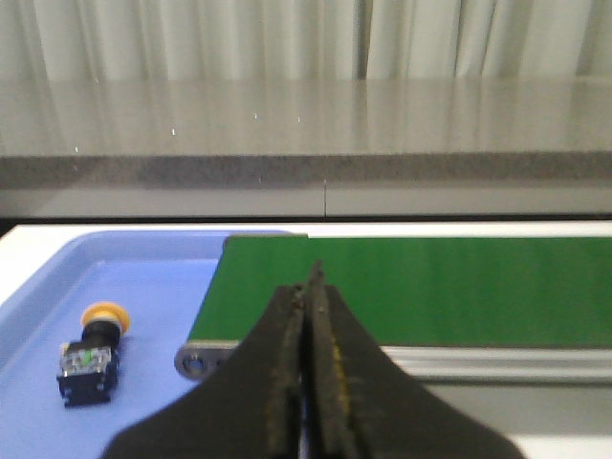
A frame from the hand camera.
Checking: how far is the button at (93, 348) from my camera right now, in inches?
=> roughly 14 in
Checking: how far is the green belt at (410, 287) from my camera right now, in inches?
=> roughly 14 in
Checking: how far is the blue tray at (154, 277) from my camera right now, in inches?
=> roughly 20 in
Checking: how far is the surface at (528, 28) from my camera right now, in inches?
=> roughly 43 in
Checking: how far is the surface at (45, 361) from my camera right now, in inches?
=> roughly 15 in
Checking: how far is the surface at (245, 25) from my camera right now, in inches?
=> roughly 43 in
